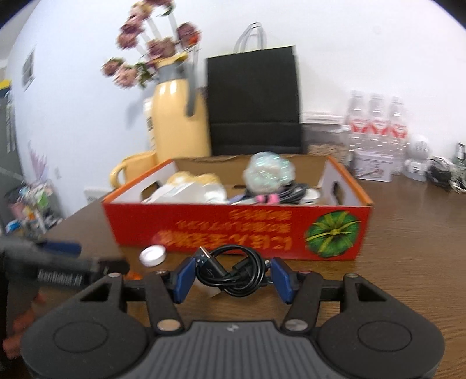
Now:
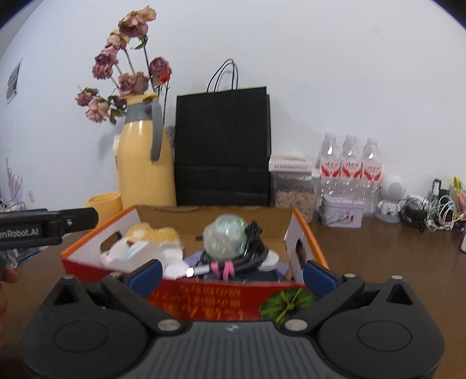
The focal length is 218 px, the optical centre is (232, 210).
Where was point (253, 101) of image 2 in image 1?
[281, 59]
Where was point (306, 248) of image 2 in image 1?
[344, 187]
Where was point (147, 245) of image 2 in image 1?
[191, 184]
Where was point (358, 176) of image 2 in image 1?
[385, 133]
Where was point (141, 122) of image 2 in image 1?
[174, 81]
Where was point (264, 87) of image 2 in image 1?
[291, 47]
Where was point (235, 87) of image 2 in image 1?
[262, 48]
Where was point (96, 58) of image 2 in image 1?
[121, 28]
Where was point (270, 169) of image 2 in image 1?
[302, 122]
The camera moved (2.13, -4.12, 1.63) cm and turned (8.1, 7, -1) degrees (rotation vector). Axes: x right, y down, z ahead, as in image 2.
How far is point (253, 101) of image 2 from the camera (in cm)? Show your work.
In image 1: (281, 59)
Lens distortion: too large to triangulate
Estimated depth ≈ 46.1 cm
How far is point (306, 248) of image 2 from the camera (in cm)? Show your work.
In image 1: (344, 187)
Lens distortion: too large to triangulate
Estimated depth ≈ 27.9 cm
